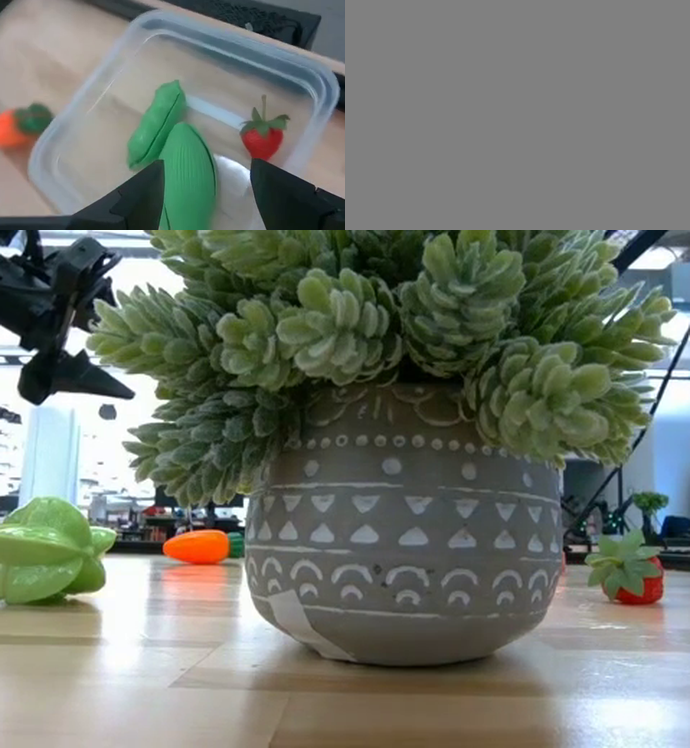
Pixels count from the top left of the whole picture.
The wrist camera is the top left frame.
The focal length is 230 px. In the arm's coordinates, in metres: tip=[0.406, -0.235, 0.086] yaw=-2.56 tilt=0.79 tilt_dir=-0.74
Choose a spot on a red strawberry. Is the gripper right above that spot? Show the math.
Red strawberry: pixel (262, 138)
Spot straight below the gripper: (226, 192)
Gap right in the picture ≈ 0.031 m
Gap up in the picture ≈ 0.035 m
Picture right, in the arm's axes = (cos(yaw), sin(yaw)) = (cos(-2.56), sin(-2.56)) = (-0.836, -0.549)
Picture up, in the arm's axes = (-sin(yaw), cos(yaw)) = (0.549, -0.836)
Move = gap right * picture right + gap up * picture up = 0.031 * (-0.836, -0.549) + 0.035 * (0.549, -0.836) = (-0.007, -0.046) m
New position = tip + move = (0.406, -0.235) + (-0.007, -0.046) = (0.399, -0.281) m
Distance to move = sqrt((-0.007)^2 + (-0.046)^2) = 0.047 m
Lined up (within 0.02 m)? 0.047 >= 0.02, so no
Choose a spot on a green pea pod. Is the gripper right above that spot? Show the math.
Green pea pod: pixel (156, 122)
Spot straight below the gripper: (226, 192)
Gap right in the picture ≈ -0.056 m
Gap up in the picture ≈ 0.059 m
Picture right, in the arm's axes = (cos(yaw), sin(yaw)) = (cos(-2.56), sin(-2.56)) = (-0.836, -0.549)
Picture up, in the arm's axes = (-sin(yaw), cos(yaw)) = (0.549, -0.836)
Move = gap right * picture right + gap up * picture up = -0.056 * (-0.836, -0.549) + 0.059 * (0.549, -0.836) = (0.079, -0.019) m
New position = tip + move = (0.406, -0.235) + (0.079, -0.019) = (0.485, -0.254) m
Distance to move = sqrt(0.079^2 + (-0.019)^2) = 0.081 m
Lined up (within 0.02 m)? 0.081 >= 0.02, so no
